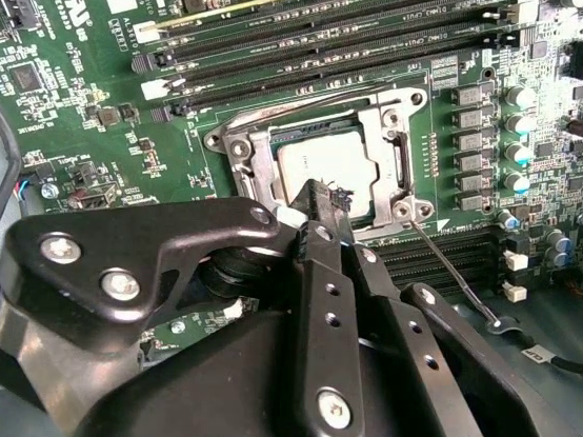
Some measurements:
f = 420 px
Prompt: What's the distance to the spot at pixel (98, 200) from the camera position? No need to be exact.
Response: Roughly 8 inches

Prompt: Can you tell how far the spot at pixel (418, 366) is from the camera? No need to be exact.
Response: Roughly 3 inches

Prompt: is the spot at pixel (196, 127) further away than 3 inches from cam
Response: Yes

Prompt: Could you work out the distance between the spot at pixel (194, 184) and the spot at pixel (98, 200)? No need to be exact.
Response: Roughly 2 inches

